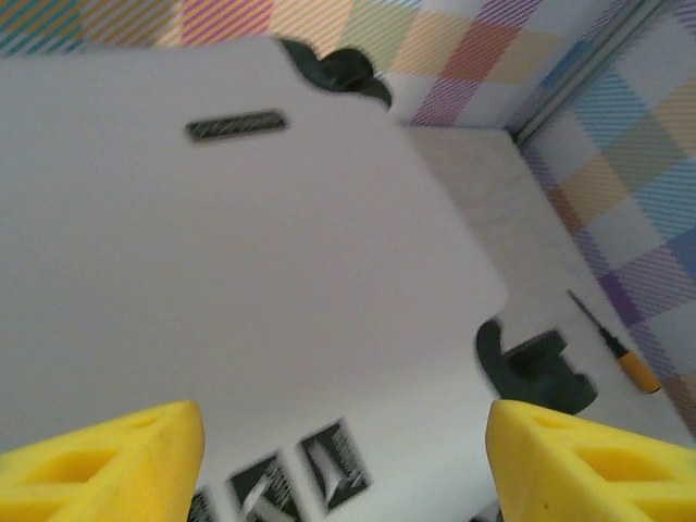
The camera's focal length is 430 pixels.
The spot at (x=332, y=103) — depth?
10.3 inches
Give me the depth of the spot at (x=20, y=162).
7.1 inches
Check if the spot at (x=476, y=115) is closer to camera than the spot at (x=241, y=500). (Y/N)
N
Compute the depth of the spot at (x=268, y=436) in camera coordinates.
6.2 inches
